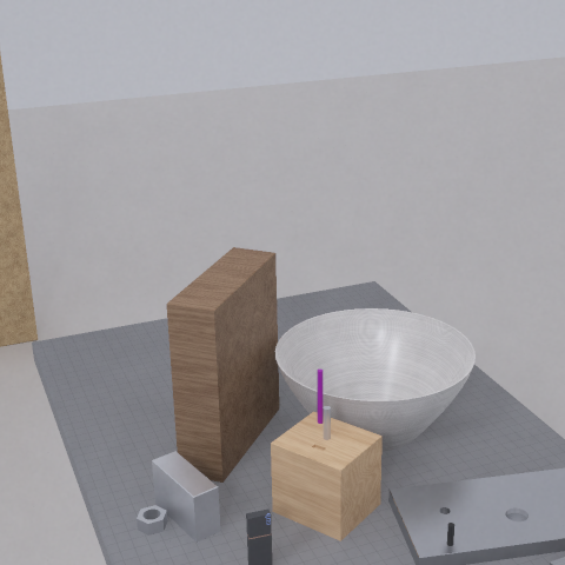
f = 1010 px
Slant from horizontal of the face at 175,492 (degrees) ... 90°
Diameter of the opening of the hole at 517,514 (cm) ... 2.2 cm
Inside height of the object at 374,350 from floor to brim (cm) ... 9.2 cm
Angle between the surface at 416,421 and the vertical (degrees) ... 31°
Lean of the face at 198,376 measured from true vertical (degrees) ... 0°
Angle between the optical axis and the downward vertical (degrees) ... 66°
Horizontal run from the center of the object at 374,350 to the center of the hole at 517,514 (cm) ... 22.5 cm
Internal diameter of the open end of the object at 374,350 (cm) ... 21.4 cm
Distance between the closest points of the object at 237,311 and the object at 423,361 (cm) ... 0.5 cm
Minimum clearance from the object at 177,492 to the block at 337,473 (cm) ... 5.7 cm
